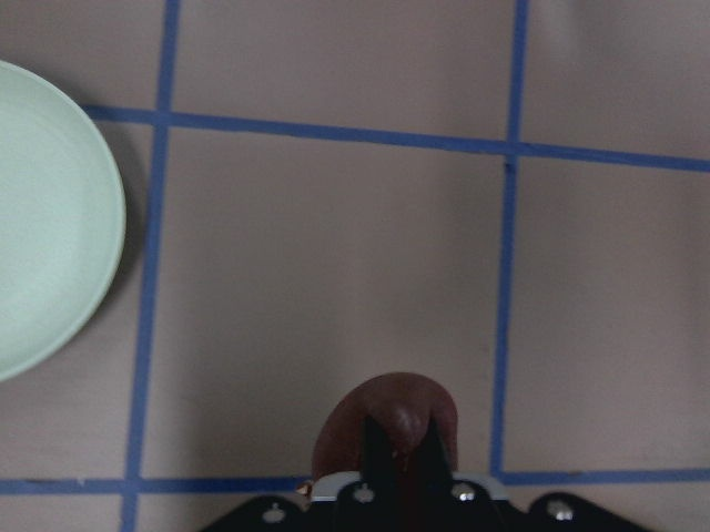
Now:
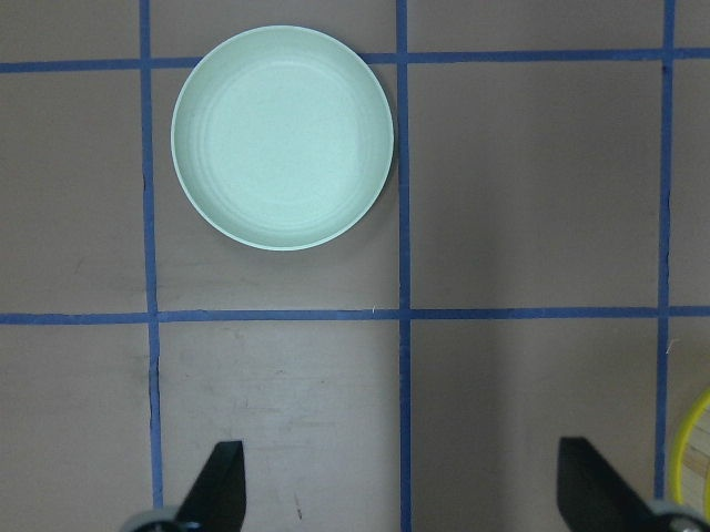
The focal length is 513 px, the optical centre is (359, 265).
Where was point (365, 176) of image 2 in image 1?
[85, 279]
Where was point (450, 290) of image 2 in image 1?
[206, 453]
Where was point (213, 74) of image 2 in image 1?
out of view
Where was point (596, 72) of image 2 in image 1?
[421, 163]
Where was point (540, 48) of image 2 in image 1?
[351, 125]
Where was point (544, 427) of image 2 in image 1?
out of view
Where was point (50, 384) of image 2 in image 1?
out of view
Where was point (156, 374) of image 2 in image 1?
out of view
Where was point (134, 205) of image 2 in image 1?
out of view
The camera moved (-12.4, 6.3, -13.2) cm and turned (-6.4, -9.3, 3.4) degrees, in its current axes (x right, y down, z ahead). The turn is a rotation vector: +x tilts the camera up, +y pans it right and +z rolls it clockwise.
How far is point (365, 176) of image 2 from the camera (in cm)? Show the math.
Match in image 1: (85, 279)
Lens distortion: small
Corrected for the turn = (85, 279) rotated by (6.4, 9.3, -3.4) degrees = (184, 235)
Disparity in x = 184 - 365 = -181 px
Pixels from centre = 184 - 359 = -175 px
Depth = (focal length · move right - pixels from centre · move ahead) / disparity = (513 · (-12.4) - (-175) · (-13.2)) / (-181) = (-6361.2 - 2310) / (-181) = -8671.2 / (-181) = 47.9 cm
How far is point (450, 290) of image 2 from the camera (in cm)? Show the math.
Match in image 1: (206, 453)
Lens distortion: small
Corrected for the turn = (206, 453) rotated by (6.4, 9.3, -3.4) degrees = (306, 391)
Disparity in x = 306 - 450 = -144 px
Pixels from centre = 306 - 359 = -53 px
Depth = (focal length · move right - pixels from centre · move ahead) / disparity = (513 · (-12.4) - (-53) · (-13.2)) / (-144) = (-6361.2 - 699.6) / (-144) = -7060.8 / (-144) = 49.0 cm
